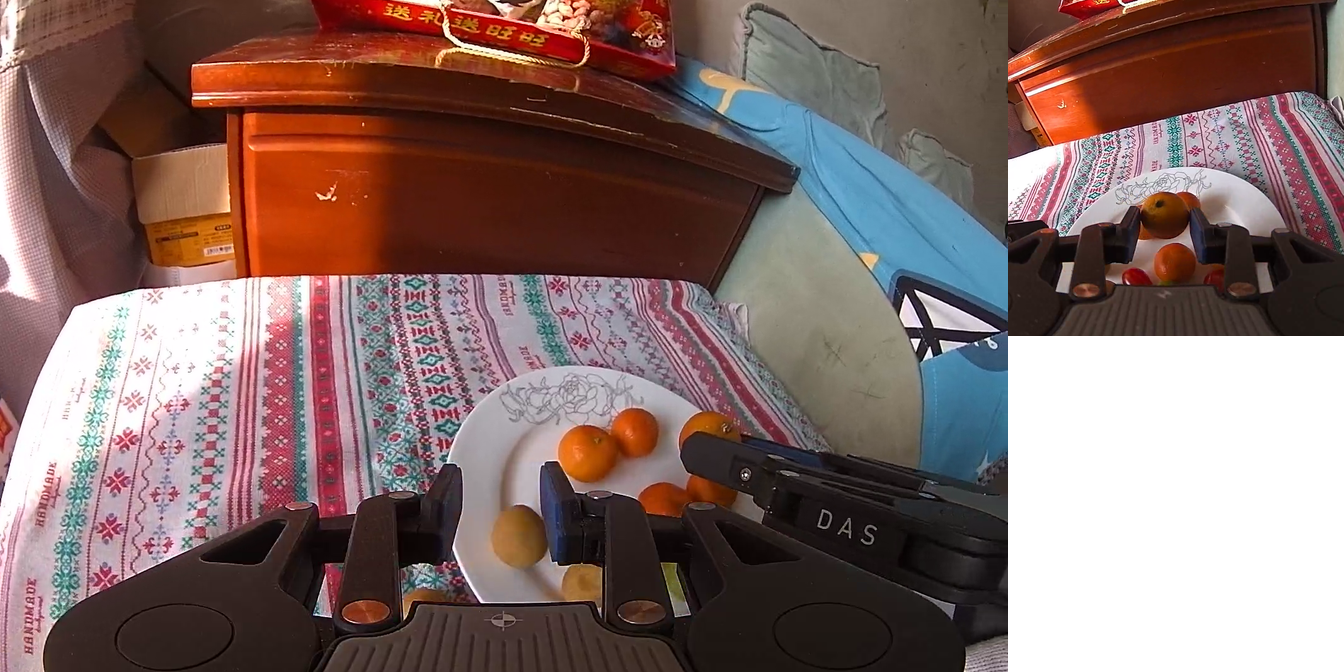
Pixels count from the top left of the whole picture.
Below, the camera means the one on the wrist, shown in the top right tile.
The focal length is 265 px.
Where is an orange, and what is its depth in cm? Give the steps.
Position in the image: (1164, 214)
Edge pixels: (1164, 192), (1164, 236)
Apparent size = 236 - 192 = 44 px
Actual size ≈ 2.5 cm
Depth = focal length · actual size / apparent size = 265 · 2.5 / 44 = 15.1 cm
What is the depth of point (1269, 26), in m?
0.28
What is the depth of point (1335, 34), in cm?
25.7
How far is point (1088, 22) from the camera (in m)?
0.36
